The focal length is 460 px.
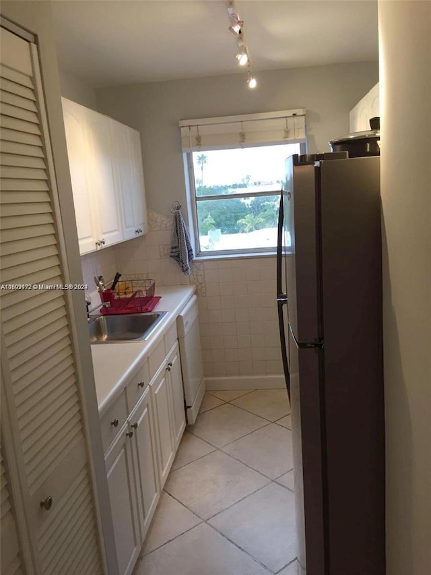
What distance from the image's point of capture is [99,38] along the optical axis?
2523mm

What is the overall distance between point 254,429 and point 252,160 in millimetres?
2101

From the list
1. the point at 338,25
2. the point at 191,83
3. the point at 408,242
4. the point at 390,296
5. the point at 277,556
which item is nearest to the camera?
the point at 408,242

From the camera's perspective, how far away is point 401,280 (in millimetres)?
1192

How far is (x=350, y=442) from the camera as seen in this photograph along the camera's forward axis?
4.99 feet

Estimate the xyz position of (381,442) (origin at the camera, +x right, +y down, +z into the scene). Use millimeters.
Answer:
(543, 507, 1507)

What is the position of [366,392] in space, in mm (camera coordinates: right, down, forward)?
(488, 339, 1487)

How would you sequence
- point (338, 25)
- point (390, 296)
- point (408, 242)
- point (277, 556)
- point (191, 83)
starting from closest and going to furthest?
point (408, 242), point (390, 296), point (277, 556), point (338, 25), point (191, 83)

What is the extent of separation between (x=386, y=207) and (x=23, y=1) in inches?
42.4

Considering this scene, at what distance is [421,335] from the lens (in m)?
1.04

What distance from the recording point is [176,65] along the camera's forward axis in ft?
10.4

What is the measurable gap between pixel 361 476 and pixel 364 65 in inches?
119

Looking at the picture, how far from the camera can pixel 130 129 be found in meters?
3.45

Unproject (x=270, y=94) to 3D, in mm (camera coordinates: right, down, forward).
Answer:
(421, -1476, 3529)

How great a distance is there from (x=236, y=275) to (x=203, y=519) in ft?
6.28

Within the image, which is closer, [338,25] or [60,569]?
[60,569]

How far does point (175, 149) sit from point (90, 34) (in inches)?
50.8

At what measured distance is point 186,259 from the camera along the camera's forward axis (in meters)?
3.67

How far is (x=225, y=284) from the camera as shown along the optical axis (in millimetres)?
3818

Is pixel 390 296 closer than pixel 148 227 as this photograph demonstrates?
Yes

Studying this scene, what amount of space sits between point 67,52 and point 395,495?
280cm

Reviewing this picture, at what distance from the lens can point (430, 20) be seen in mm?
870

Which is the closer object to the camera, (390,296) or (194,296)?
(390,296)
